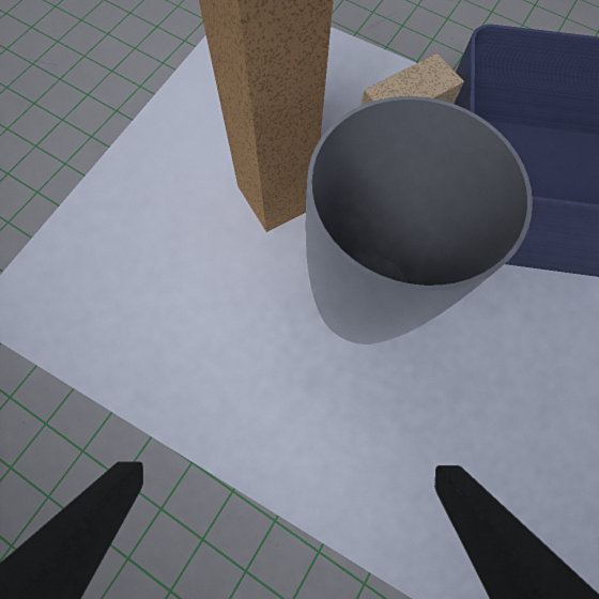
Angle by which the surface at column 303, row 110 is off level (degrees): 90
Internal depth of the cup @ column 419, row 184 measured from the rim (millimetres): 128
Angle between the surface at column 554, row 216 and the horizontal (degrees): 90
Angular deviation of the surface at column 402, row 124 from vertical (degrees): 0
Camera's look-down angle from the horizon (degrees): 71
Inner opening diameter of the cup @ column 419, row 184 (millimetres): 83
